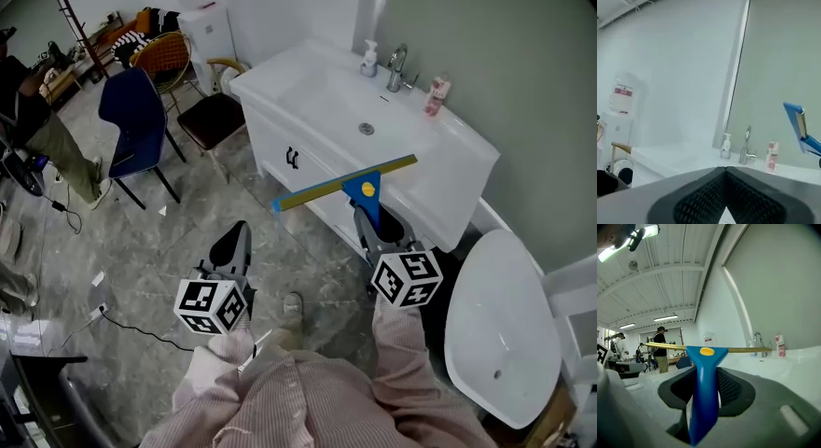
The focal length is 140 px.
Question: For this image, determine the depth of the point at <803, 100>. Report lengths in metres. Round it.
Answer: 0.9

Question: Depth comparison between the point at <606, 73> and the point at <638, 62>: which is farther?
Answer: point at <606, 73>

Question: is the camera less than 0.5 meters away from the point at <782, 78>
Answer yes or no.
Answer: No

